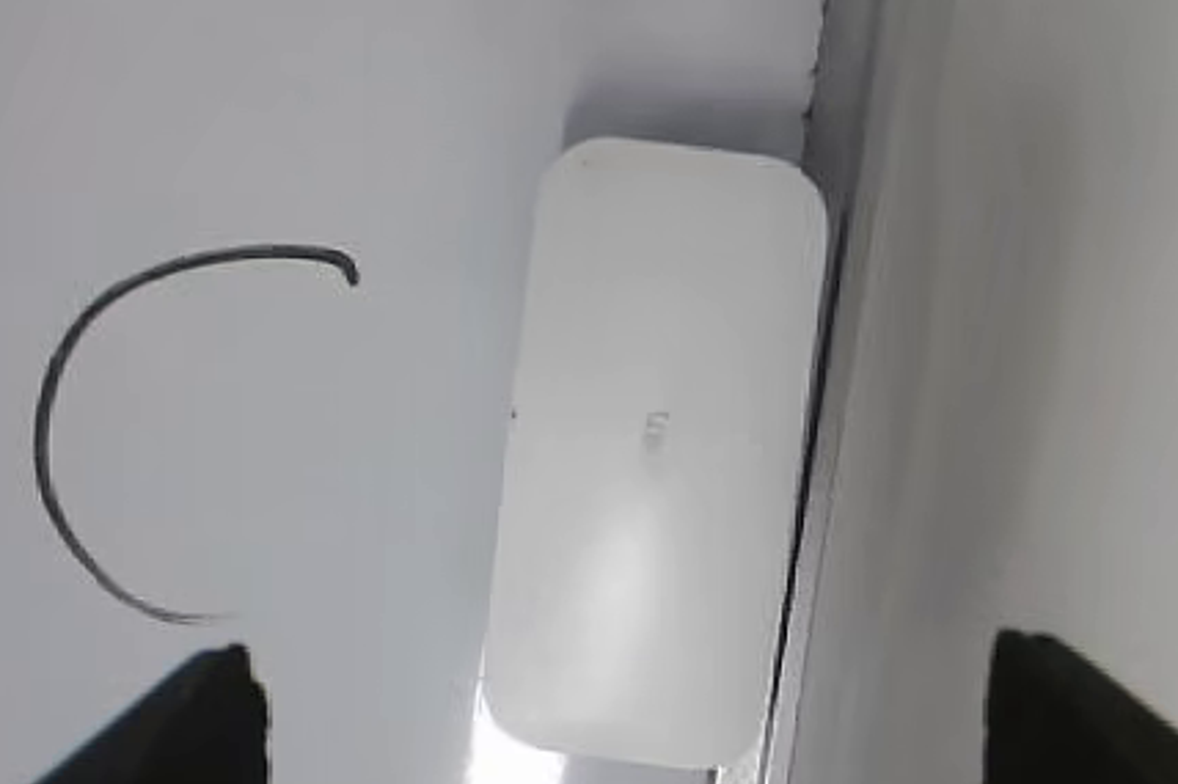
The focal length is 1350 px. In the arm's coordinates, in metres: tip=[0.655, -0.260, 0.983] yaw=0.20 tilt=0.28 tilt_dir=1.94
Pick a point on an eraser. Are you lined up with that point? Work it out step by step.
Eraser: pixel (653, 455)
Going straight down, the gripper lands at: (639, 455)
Error right in the image ≈ 0.002 m
Error up in the image ≈ 0.001 m
Image right, in the arm's axes = (cos(yaw), sin(yaw)) = (cos(0.20), sin(0.20)) = (0.980, 0.199)
Image up, in the arm's axes = (-sin(yaw), cos(yaw)) = (-0.199, 0.980)
Move = error right × image right + error up × image up = 0.002 × (0.980, 0.199) + 0.001 × (-0.199, 0.980) = (0.002, 0.001) m
Goal = tip + move = (0.655, -0.260) + (0.002, 0.001) = (0.657, -0.259) m
Distance to move = √(0.002² + 0.001²) = 0.002 m
Lined up (within 0.02 m)? 0.002 < 0.02, so yes
